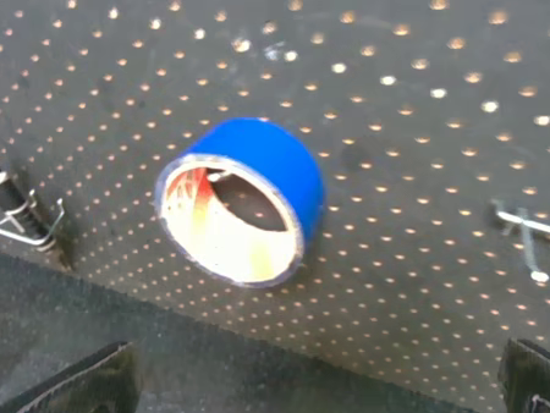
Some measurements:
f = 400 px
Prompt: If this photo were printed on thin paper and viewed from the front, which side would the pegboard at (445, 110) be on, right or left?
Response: right

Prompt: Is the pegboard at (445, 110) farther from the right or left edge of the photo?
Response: left

